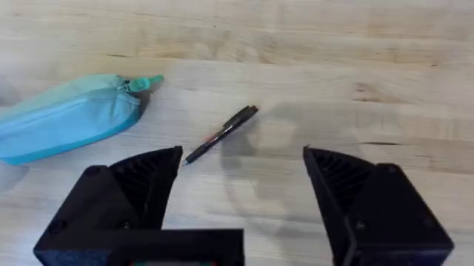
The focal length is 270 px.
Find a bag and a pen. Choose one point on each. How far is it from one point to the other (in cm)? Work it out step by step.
Bag: pixel (83, 111), depth ~ 33.2 cm
Pen: pixel (241, 117), depth ~ 38.8 cm
Offset in the image plane ~ 19.4 cm
Depth offset = 38.8 - 33.2 = 5.6 cm
Total distance = sqrt(offset in the image plane**2 + depth offset**2) = sqrt(19.4**2 + 5.6**2) = 20.2 cm
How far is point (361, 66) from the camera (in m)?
0.38
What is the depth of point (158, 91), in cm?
40.6
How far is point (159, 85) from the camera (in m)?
0.41
